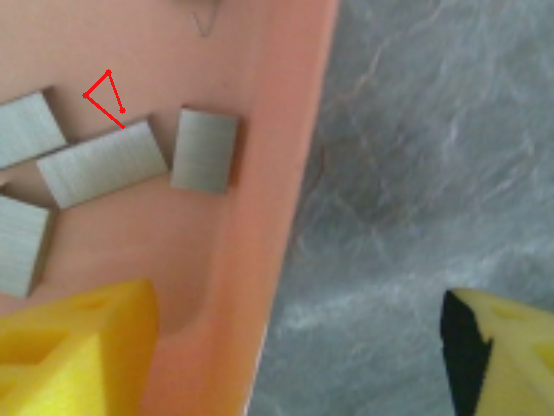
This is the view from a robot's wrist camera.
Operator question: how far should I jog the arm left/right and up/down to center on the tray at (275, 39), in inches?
0.2 left, then 2.0 up
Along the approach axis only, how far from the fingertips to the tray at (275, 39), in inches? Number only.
1.1
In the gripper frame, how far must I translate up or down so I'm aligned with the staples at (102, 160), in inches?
1.0 up
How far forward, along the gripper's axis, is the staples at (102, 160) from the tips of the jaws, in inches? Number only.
0.7
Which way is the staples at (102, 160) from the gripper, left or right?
left
